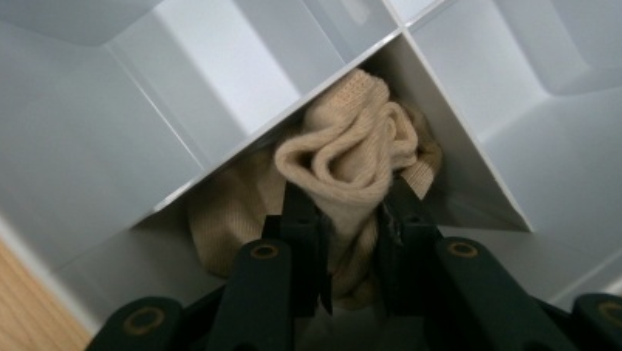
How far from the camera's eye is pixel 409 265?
0.240 ft

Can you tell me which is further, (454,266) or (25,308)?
(25,308)

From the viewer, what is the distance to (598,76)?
0.126 meters

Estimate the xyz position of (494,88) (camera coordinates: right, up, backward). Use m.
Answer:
(0.072, 0.034, -0.131)

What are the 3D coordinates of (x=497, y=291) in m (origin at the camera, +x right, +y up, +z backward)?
(0.031, -0.019, -0.055)

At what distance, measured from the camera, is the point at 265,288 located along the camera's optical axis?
5.7 cm

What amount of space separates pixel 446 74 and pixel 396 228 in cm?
8.2

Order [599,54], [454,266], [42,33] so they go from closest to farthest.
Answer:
[454,266], [42,33], [599,54]

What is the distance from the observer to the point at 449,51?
128 mm

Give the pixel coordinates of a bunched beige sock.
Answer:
(350, 155)

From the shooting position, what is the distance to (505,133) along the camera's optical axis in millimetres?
133

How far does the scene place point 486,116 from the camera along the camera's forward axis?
0.132 metres

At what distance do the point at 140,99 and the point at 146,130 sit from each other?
12 millimetres

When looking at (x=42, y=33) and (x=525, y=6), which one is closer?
(x=42, y=33)

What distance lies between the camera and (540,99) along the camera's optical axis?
13.2 cm

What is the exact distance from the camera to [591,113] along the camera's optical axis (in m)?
0.122

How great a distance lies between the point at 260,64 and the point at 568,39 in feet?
0.390
